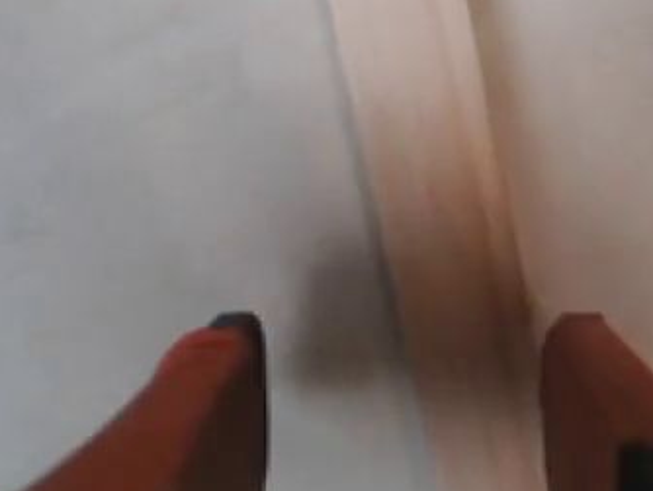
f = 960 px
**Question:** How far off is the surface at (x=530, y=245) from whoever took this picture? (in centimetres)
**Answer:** 13.4 centimetres.

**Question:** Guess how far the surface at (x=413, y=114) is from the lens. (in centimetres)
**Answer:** 12.8 centimetres.

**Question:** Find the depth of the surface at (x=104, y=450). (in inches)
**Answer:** 3.5 inches.

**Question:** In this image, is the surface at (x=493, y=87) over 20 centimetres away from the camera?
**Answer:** No.

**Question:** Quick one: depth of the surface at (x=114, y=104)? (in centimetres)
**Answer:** 12.8 centimetres.

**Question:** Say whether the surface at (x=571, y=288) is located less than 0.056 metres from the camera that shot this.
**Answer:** No.

